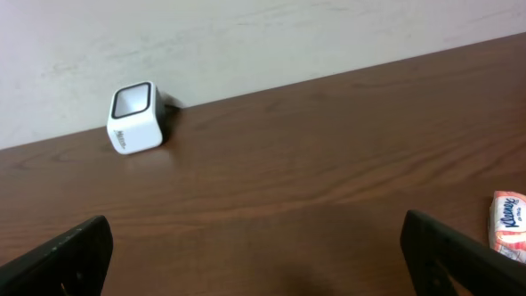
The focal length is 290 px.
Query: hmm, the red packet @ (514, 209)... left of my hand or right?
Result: right
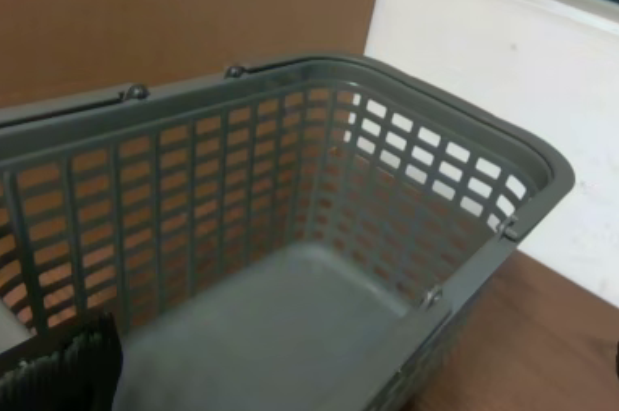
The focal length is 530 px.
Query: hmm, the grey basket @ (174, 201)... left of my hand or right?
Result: left
